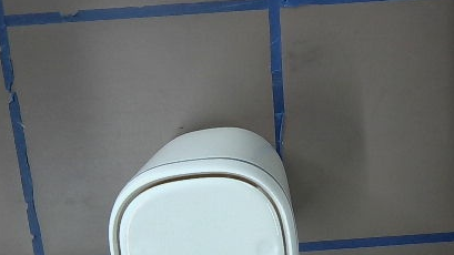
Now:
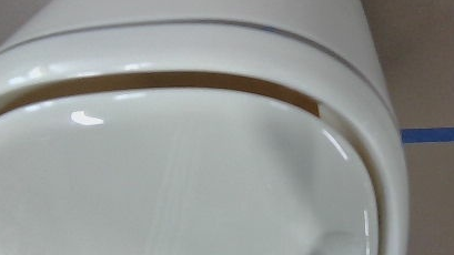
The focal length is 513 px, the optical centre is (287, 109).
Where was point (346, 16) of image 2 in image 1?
[271, 166]
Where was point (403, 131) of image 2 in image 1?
[316, 242]
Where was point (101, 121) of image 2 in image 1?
[183, 191]
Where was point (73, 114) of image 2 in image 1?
[174, 188]
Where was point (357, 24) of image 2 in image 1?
[278, 171]
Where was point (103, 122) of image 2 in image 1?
[184, 191]
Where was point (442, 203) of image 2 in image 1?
out of view
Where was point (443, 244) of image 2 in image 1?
out of view
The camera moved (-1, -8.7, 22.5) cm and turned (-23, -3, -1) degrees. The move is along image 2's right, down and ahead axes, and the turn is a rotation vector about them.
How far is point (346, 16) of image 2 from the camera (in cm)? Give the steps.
Match in image 1: (271, 166)
Lens distortion: small
With the camera's turn undone = (271, 166) rotated by (23, 3, 1) degrees = (299, -45)
Shift in y = -45 − 16 = -61 px
Pixels from centre = -45 − 109 = -154 px
Depth = (focal length × move down − pixels from centre × move ahead) / shift = (513 × (-8.7) − (-154) × 22.5) / (-61) = (-4463.1 − (-3465)) / (-61) = -998.1 / (-61) = 16.4 cm
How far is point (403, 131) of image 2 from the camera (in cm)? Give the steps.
Match in image 1: (316, 242)
Lens distortion: small
With the camera's turn undone = (316, 242) rotated by (23, 3, 1) degrees = (342, 33)
Shift in y = 33 − 131 = -98 px
Pixels from centre = 33 − 109 = -76 px
Depth = (focal length × move down − pixels from centre × move ahead) / shift = (513 × (-8.7) − (-76) × 22.5) / (-98) = (-4463.1 − (-1710)) / (-98) = -2753.1 / (-98) = 28.1 cm
